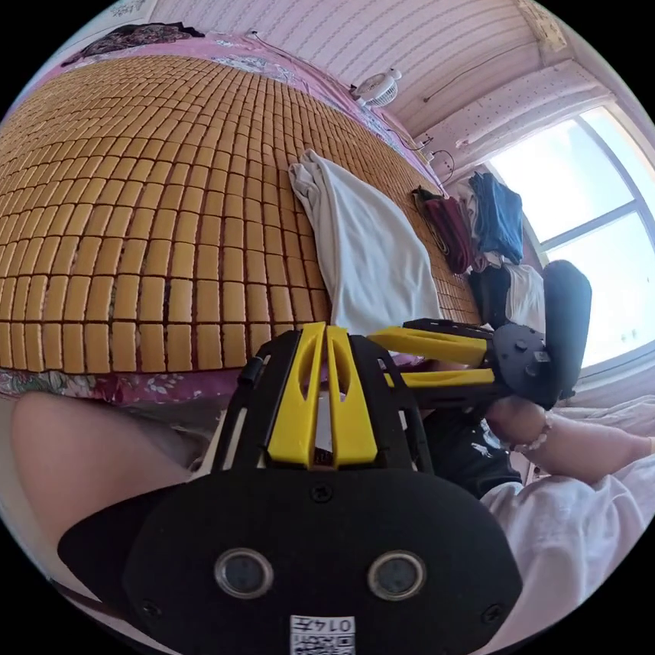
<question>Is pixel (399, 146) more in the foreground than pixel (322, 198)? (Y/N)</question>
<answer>N</answer>
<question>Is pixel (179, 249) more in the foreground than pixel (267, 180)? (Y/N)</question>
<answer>Y</answer>
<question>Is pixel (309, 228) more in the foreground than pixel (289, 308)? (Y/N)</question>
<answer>N</answer>
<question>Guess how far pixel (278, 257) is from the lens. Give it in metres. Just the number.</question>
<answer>0.213</answer>
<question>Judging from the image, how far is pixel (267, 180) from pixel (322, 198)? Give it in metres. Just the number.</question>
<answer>0.076</answer>
